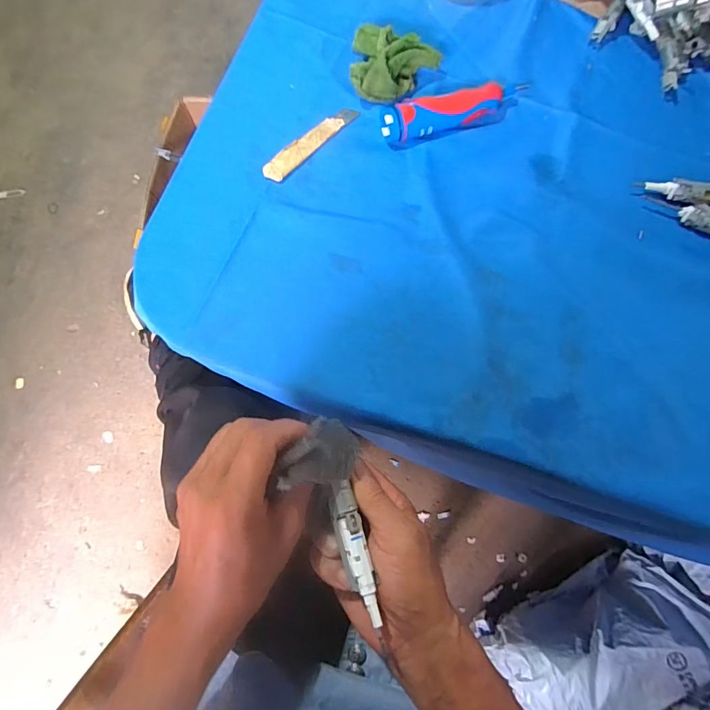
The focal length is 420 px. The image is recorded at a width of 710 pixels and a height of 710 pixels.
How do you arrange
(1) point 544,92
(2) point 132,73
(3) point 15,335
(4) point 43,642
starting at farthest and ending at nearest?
(2) point 132,73 > (3) point 15,335 > (4) point 43,642 > (1) point 544,92

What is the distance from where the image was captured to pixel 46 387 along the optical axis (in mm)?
999

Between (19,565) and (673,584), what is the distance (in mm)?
1302

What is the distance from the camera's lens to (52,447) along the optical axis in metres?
0.956

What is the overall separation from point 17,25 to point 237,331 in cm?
157.9

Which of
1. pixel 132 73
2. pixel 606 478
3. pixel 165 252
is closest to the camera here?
pixel 606 478

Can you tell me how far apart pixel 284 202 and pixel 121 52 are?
4.148 feet

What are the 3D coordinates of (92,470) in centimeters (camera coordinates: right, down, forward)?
(-60.0, 26.2, 95.7)

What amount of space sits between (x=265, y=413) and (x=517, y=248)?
11.48 inches

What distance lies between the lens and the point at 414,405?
14.54 inches

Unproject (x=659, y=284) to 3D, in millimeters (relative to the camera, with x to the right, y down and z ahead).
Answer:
(282, -66, 396)

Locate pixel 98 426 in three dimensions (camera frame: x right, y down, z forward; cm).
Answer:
(-60.0, 16.6, 97.8)

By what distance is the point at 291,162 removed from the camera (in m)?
0.422

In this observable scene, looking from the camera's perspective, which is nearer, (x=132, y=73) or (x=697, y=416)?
(x=697, y=416)

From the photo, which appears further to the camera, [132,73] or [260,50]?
[132,73]

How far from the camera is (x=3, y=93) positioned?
1188 millimetres

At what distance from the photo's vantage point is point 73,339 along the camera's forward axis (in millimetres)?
1019

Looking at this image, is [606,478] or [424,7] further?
[424,7]

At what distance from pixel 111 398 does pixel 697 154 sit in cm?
112.8

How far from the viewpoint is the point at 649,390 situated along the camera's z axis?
1.230 feet

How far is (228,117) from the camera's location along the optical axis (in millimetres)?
437

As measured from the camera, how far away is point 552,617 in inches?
30.99

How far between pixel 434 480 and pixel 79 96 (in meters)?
1.436
